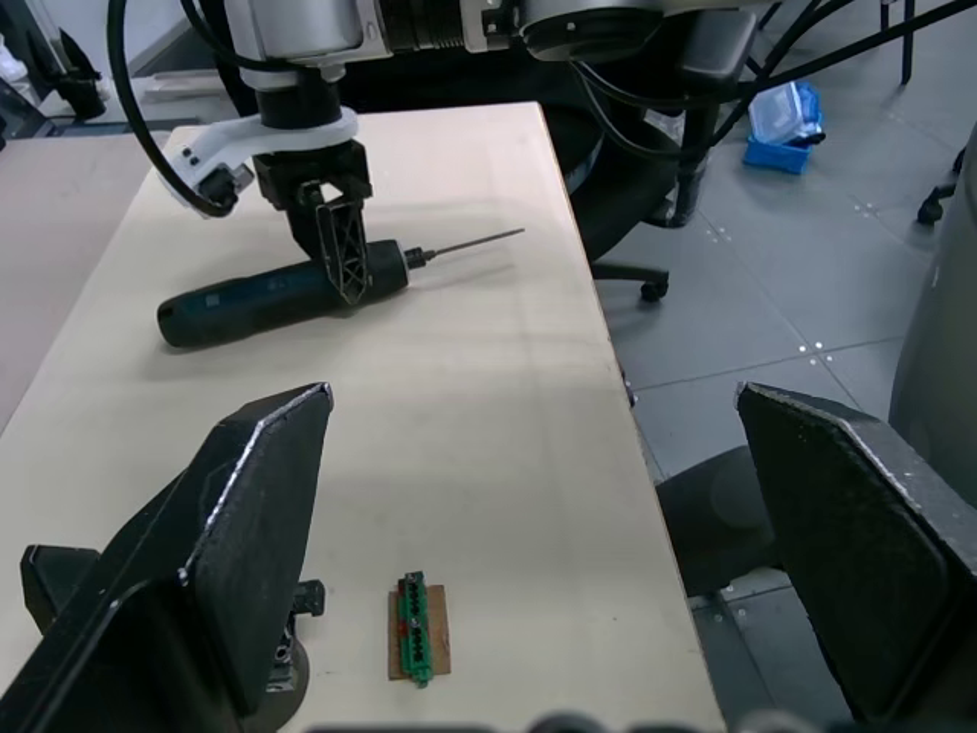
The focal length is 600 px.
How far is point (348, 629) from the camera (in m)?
0.276
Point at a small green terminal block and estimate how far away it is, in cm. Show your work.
Location: (412, 591)
Opposite edges: (409, 574), (418, 686)
Span in pixels = sqrt((418 - 409)^2 + (686 - 574)^2) = 112 px
Real span ≈ 4.8 cm
Depth = focal length * real span / span in pixels = 600 * 4.8 / 112 = 25.7 cm
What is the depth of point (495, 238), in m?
0.467
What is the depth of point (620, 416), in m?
0.352
